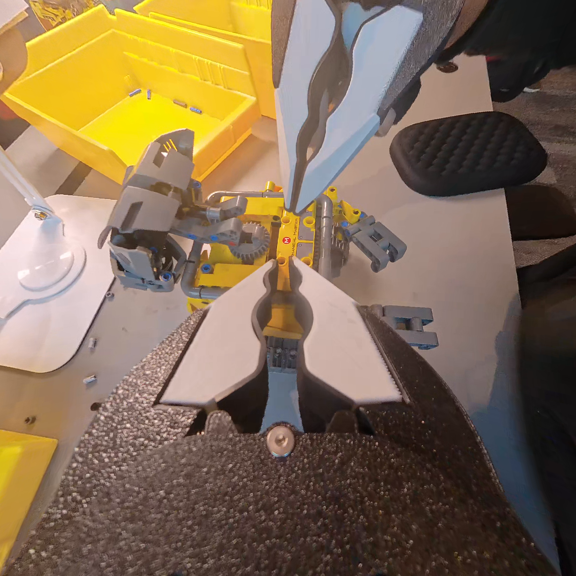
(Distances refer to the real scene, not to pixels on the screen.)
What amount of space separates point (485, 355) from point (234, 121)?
0.395 metres

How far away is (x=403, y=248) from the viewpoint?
173 millimetres

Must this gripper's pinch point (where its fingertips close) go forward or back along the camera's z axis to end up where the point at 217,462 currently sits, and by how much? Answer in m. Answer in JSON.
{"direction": "back", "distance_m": 0.104}

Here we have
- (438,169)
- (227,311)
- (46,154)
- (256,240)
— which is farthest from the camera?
(46,154)

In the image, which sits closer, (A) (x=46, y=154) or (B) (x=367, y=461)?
(B) (x=367, y=461)

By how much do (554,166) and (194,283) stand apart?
1862 millimetres

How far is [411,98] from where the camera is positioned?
0.138 meters

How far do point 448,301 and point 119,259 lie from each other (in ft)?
0.953

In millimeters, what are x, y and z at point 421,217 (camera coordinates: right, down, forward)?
(165, -87, 300)

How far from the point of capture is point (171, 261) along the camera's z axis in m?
0.158

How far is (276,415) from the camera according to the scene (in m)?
0.221

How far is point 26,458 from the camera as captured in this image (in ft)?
0.591

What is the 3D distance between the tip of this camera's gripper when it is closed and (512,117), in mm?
422

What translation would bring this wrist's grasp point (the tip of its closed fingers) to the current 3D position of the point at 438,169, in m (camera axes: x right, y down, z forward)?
(0.188, -0.133, 0.149)

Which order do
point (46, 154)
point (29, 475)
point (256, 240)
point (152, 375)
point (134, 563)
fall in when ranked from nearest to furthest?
point (134, 563) < point (152, 375) < point (256, 240) < point (29, 475) < point (46, 154)

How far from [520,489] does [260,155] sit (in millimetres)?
455

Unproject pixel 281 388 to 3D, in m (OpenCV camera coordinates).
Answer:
(-0.006, 0.095, 0.230)

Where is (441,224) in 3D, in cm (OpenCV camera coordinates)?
(18.7, -7.7, 29.4)

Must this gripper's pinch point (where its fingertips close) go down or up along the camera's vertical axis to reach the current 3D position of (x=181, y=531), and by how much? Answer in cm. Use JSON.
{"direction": "down", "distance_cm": 5.5}

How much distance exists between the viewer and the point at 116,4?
0.417 m

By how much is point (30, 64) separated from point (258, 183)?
353 mm

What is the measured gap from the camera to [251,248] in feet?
0.526

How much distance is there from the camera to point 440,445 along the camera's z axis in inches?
2.17

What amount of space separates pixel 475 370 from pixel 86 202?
0.510 metres

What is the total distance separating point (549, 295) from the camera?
22.1 centimetres

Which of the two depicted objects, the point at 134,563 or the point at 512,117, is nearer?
the point at 134,563

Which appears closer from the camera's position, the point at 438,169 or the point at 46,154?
the point at 438,169
